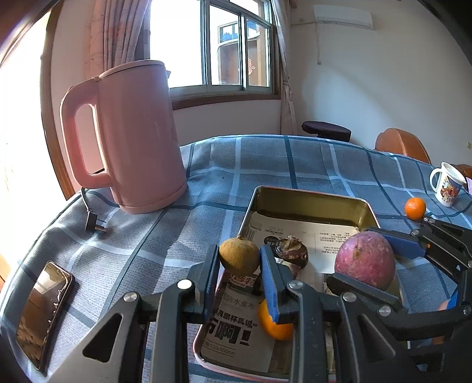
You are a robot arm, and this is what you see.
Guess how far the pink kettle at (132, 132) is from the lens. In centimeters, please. 20.4 centimeters
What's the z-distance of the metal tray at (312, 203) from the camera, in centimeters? 21.7 centimeters
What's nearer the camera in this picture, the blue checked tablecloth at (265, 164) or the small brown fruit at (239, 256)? the small brown fruit
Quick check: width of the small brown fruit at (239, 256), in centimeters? 2.4 centimeters
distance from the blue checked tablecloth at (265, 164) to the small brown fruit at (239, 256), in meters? 0.261 meters
